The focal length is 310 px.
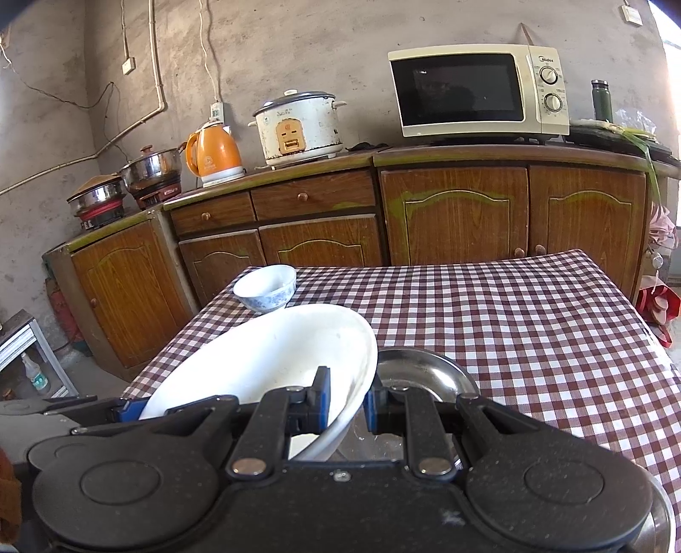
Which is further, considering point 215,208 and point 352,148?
point 352,148

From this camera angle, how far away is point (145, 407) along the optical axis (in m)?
0.157

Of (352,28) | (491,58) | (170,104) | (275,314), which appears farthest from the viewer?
(170,104)

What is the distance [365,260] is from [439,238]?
219 mm

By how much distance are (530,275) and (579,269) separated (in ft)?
0.435

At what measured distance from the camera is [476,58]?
56.8cm

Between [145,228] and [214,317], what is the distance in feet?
2.068

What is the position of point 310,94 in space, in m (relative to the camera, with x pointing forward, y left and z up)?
(0.825, 0.094, 0.623)

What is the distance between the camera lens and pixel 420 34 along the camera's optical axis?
0.863 m

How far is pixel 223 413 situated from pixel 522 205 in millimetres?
792

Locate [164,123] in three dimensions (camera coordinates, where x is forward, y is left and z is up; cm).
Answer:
(133.9, 96.7, 95.3)

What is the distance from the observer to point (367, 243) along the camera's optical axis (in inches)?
33.92

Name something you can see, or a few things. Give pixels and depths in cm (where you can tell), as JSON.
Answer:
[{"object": "steel dish", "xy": [426, 370], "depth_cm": 38.7}, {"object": "small blue-patterned white bowl", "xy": [266, 289]}]

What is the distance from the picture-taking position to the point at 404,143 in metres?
1.100

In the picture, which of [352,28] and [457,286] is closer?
[457,286]

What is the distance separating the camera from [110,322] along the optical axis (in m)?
1.015

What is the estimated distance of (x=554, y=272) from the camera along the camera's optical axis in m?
0.572

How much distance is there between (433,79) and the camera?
640mm
